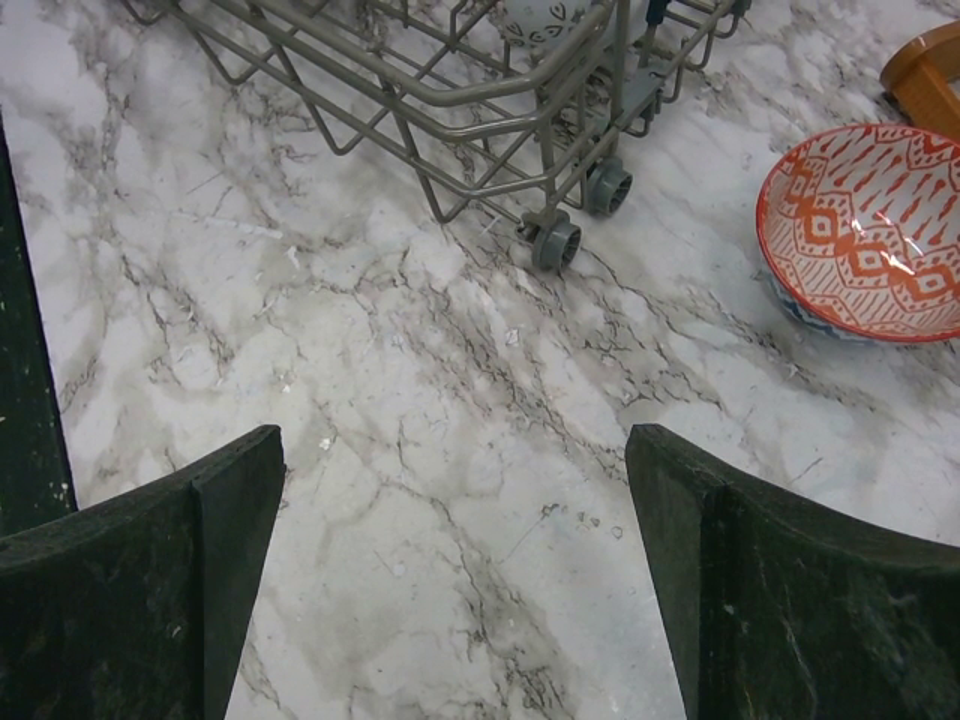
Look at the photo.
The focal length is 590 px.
1. What horizontal direction in the frame should the red-patterned bowl located at (858, 206) be shifted so that it lines up with the gripper?
left
2. To line up with the rack located at (501, 128), should the gripper sidestep left or right?
right
